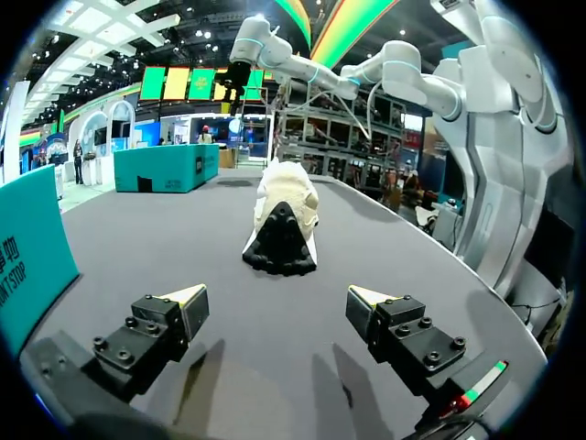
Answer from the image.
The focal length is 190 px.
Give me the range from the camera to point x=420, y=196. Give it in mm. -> 3303
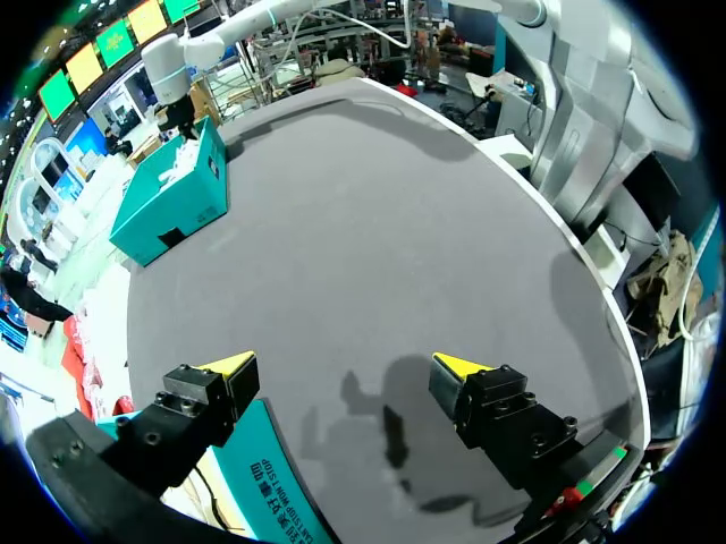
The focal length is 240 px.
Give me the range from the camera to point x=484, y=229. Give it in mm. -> 373
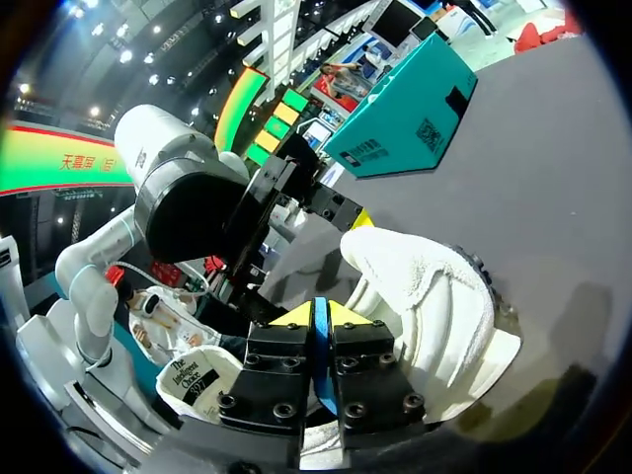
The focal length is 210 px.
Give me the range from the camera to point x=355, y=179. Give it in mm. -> 648
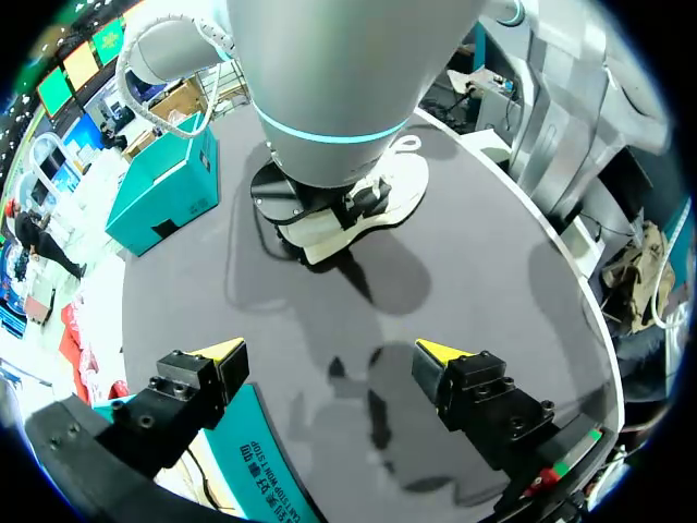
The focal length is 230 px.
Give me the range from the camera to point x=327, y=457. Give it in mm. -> 229
